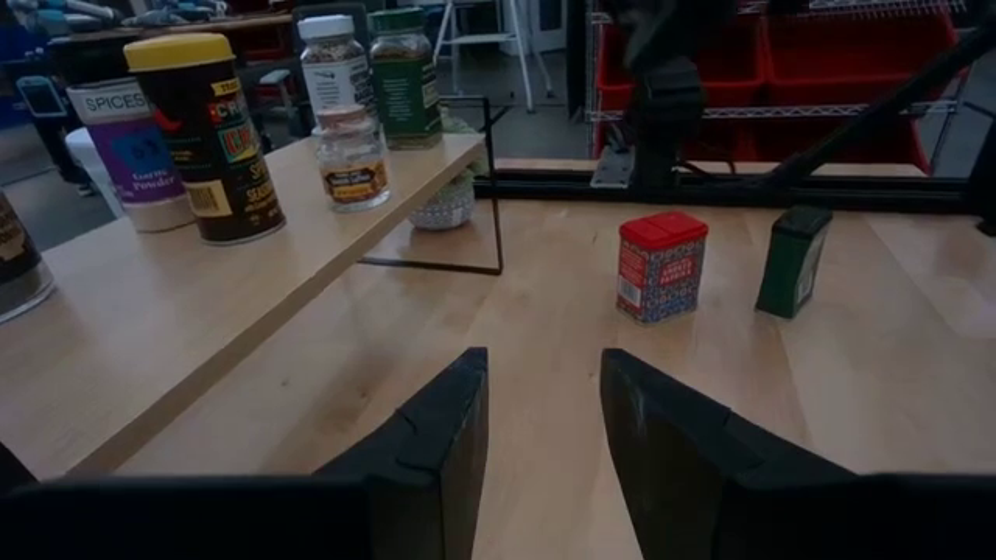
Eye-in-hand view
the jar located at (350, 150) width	3.9 cm
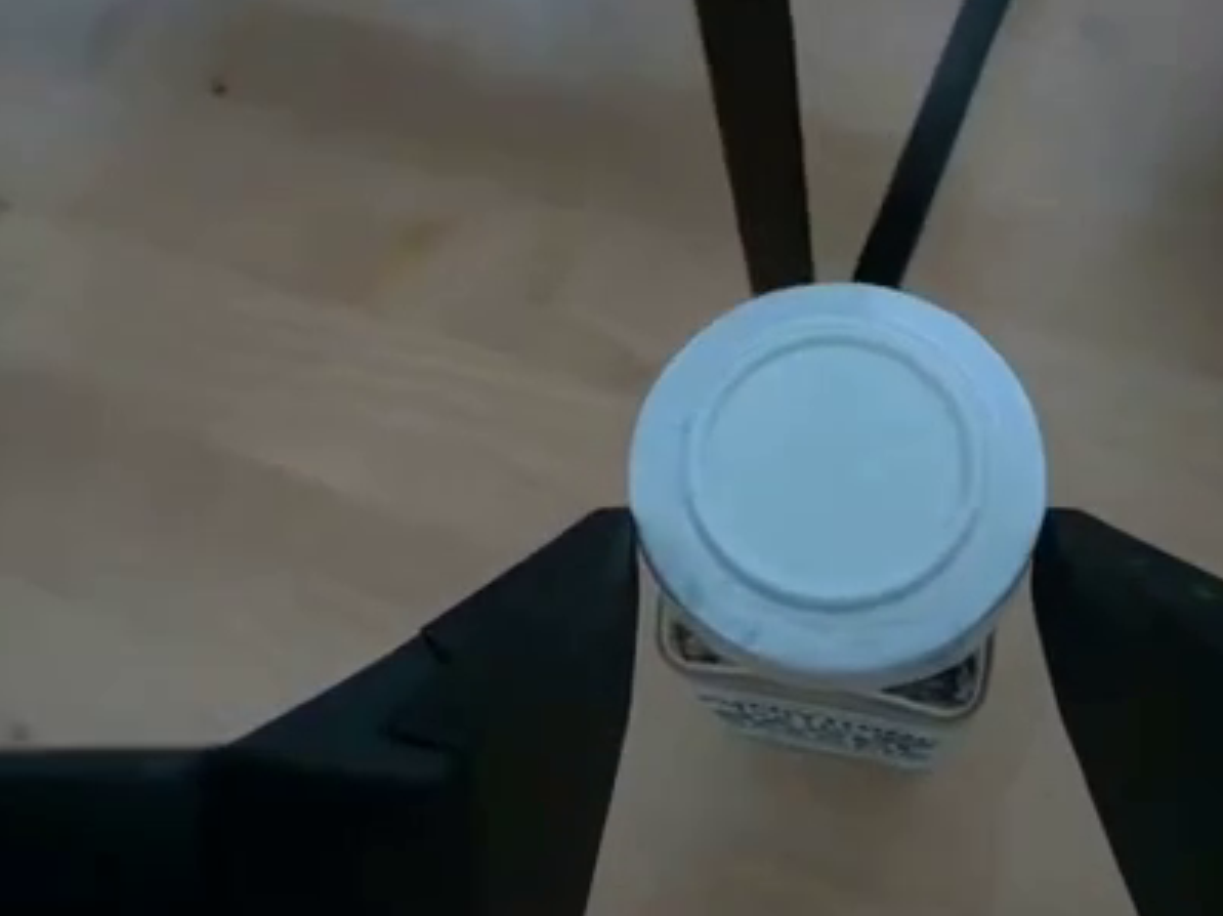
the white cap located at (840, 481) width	4.4 cm
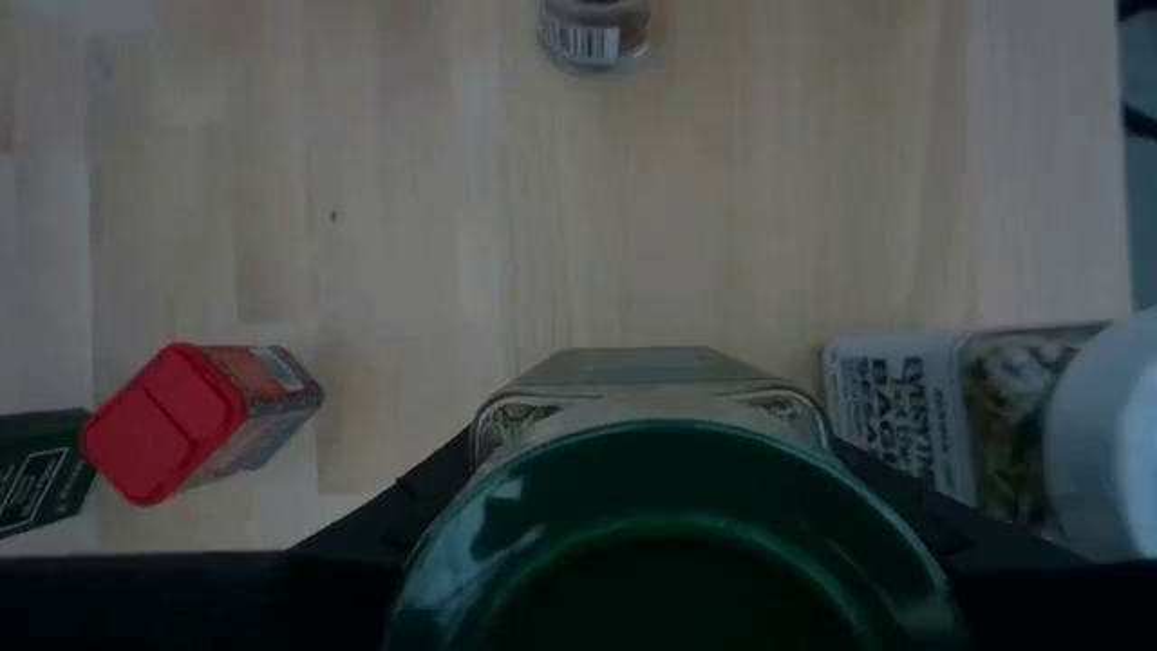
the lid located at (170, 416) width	4.6 cm
